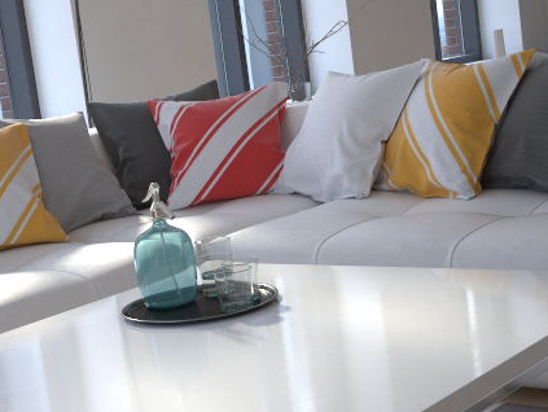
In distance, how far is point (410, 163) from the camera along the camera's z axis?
3644 mm

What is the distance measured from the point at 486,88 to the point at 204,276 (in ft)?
4.69

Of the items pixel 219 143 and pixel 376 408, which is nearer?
pixel 376 408

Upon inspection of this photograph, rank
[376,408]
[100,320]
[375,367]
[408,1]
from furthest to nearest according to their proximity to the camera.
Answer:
[408,1], [100,320], [375,367], [376,408]

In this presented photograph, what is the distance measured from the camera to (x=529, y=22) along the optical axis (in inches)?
361

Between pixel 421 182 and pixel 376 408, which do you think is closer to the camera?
pixel 376 408

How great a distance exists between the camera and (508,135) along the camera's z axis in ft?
11.4

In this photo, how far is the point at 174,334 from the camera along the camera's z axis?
2.17 metres

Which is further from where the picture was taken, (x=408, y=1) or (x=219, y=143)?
(x=408, y=1)

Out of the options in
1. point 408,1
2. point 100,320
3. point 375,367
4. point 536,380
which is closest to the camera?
point 375,367

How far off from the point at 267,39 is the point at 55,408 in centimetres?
577

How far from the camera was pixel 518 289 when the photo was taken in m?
2.20

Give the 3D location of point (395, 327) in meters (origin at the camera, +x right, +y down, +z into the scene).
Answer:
(0.21, 0.21, 2.04)

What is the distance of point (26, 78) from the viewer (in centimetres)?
566

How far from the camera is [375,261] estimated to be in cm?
304

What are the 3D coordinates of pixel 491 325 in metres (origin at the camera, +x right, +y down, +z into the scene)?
(0.36, 0.20, 1.97)

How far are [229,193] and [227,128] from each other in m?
0.23

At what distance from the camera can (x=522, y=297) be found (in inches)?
84.2

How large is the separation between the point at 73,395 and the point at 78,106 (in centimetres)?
384

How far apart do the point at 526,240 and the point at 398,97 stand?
3.51ft

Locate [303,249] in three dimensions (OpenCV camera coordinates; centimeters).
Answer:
(8, 12, 320)

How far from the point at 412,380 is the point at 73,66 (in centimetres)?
409

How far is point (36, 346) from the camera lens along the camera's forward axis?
2208 millimetres
